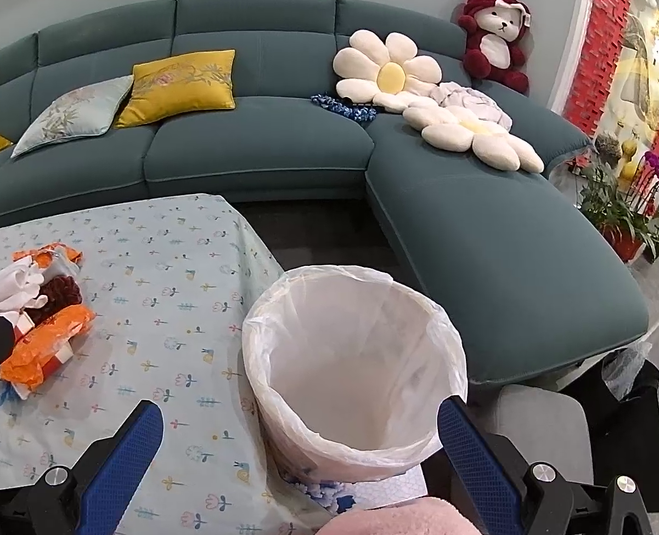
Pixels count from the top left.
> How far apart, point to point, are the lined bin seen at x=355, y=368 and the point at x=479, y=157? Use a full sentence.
Going straight from the lined bin seen at x=355, y=368 to the point at x=479, y=157 covers 75.2cm.
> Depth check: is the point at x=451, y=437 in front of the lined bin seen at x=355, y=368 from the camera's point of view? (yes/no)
yes
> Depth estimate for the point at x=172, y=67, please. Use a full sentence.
The depth of the point at x=172, y=67 is 101.3cm.
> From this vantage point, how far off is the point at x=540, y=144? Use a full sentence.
The distance between the lens and the point at x=540, y=144 is 116.6cm.
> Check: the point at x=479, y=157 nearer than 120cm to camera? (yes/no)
yes
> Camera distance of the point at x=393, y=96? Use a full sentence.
In camera coordinates, the point at x=393, y=96 has a depth of 128.5cm.
